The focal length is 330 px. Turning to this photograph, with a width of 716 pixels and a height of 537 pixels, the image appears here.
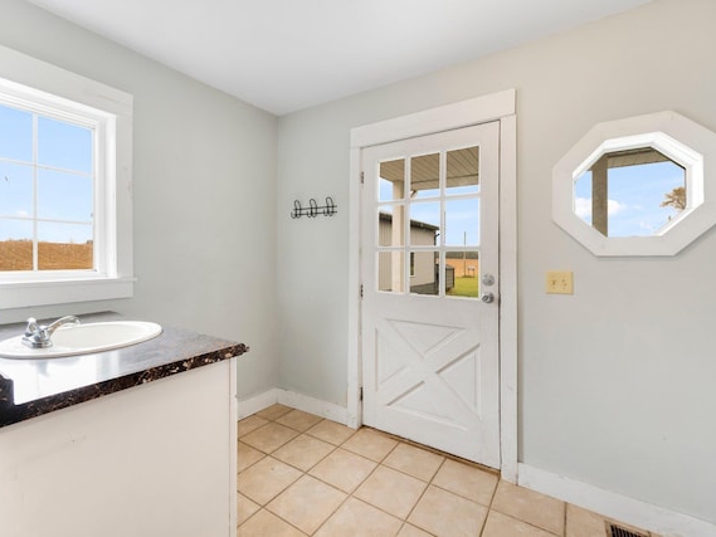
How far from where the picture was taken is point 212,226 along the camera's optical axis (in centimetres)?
232

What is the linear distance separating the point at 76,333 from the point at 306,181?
174 centimetres

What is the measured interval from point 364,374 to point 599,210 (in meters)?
1.72

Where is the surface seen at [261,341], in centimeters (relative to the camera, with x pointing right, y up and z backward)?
(-78, -58, -267)

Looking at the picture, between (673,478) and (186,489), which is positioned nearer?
(186,489)

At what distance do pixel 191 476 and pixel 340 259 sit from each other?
1615mm

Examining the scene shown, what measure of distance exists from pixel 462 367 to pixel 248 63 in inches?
89.0

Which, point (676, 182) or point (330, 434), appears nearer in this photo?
point (676, 182)

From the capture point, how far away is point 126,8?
1575 mm

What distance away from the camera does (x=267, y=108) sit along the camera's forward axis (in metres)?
2.63

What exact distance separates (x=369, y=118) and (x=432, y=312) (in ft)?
4.59

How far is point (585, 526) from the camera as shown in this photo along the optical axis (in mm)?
1532

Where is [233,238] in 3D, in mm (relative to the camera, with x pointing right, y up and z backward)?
(-924, 224, -2465)

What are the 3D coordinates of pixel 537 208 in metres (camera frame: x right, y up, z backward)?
(0.96, 0.32, -1.78)

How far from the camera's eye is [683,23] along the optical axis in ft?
4.83

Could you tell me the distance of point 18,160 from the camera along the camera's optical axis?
1567 mm

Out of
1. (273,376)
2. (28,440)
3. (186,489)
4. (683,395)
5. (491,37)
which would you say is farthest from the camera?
(273,376)

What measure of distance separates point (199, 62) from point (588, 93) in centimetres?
217

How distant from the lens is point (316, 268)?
2585 millimetres

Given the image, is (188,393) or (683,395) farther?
(683,395)

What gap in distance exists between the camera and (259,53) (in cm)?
193

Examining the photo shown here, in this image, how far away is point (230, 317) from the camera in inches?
96.3

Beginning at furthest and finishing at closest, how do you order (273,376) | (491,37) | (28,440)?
(273,376), (491,37), (28,440)
